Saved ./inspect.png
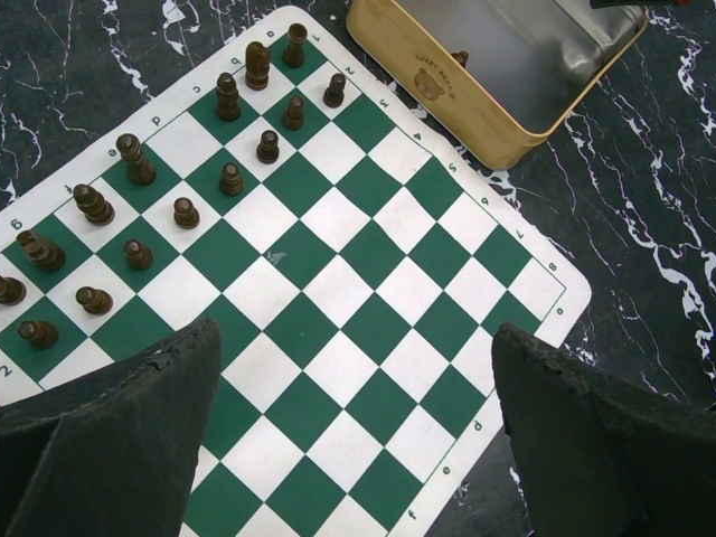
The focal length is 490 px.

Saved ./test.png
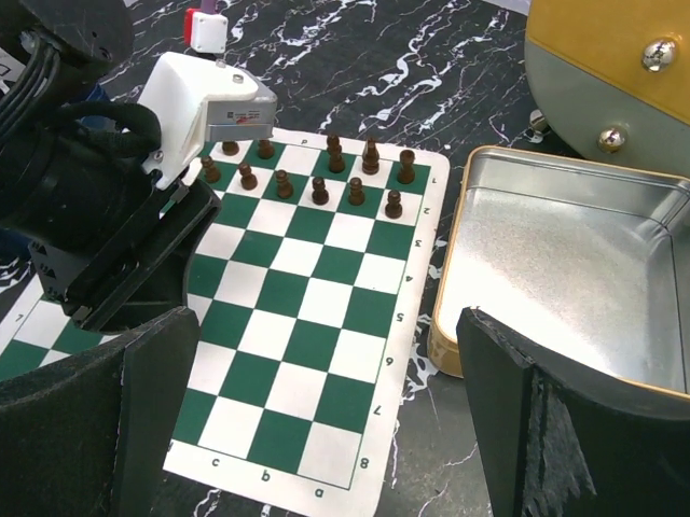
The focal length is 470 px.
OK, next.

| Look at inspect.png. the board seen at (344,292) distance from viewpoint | 33 cm |
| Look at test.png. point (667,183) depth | 36 cm |
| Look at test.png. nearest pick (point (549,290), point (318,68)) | point (549,290) |
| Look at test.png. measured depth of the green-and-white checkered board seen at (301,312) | 38 cm |
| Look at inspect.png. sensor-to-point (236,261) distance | 32 cm |
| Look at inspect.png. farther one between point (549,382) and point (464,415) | point (464,415) |
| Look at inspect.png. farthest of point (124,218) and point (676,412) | point (124,218) |
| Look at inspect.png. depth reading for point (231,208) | 33 cm |
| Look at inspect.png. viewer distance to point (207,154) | 34 cm |
